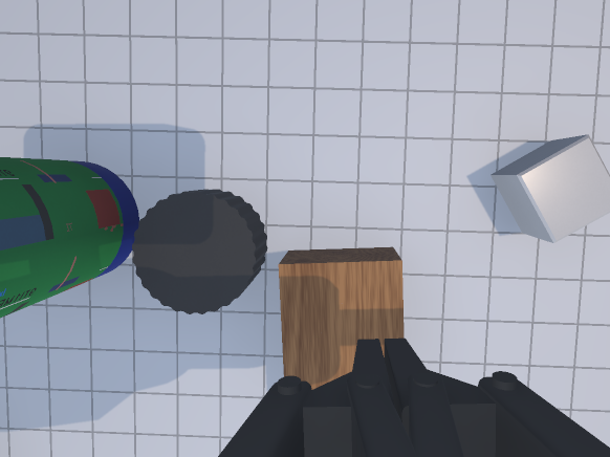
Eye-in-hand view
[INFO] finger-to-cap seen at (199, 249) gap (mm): 99
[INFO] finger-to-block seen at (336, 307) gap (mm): 63
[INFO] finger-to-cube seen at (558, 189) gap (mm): 107
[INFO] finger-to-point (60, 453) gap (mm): 201
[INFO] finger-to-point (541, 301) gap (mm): 126
